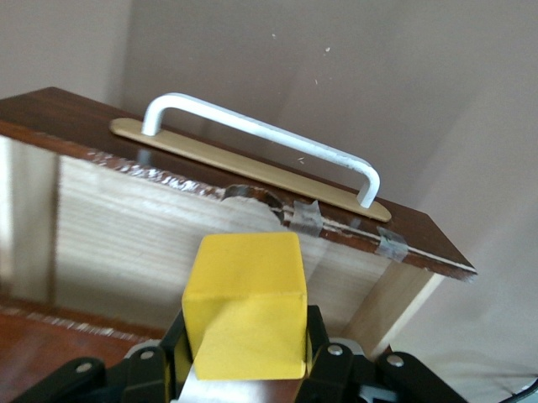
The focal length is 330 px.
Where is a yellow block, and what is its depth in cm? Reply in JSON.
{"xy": [245, 291], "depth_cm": 12.8}
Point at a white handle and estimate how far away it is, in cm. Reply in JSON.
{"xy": [180, 101], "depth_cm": 20.0}
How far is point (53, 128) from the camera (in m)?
0.179
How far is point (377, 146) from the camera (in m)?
0.376
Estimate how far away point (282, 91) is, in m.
0.343
